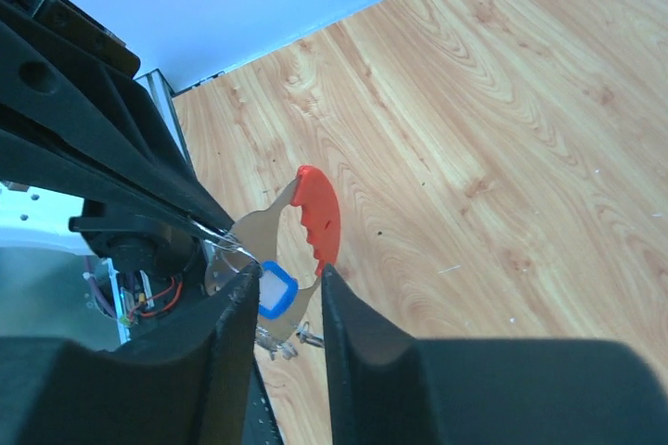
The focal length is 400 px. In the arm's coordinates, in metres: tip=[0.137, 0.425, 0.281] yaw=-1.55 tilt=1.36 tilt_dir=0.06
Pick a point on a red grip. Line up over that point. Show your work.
Red grip: pixel (313, 197)
Where the gripper would land: (352, 368)
Offset right in the image ≈ 0.006 m (as if seen from straight overhead; perspective puts the point's pixel left of the landing spot)
Offset up in the image ≈ 0.042 m
Image right, in the arm's axes = (cos(yaw), sin(yaw)) = (cos(-1.55), sin(-1.55)) = (0.021, -1.000)
Image up, in the arm's axes = (-sin(yaw), cos(yaw)) = (1.000, 0.021)
Move = offset right × image right + offset up × image up = 0.006 × (0.021, -1.000) + 0.042 × (1.000, 0.021) = (0.042, -0.005) m
Target = tip + move = (0.137, 0.425) + (0.042, -0.005) = (0.179, 0.420) m
Distance to move = √(0.042² + (-0.005)²) = 0.042 m
Already lined up (within 0.02 m)? 0.042 ≥ 0.02, so no
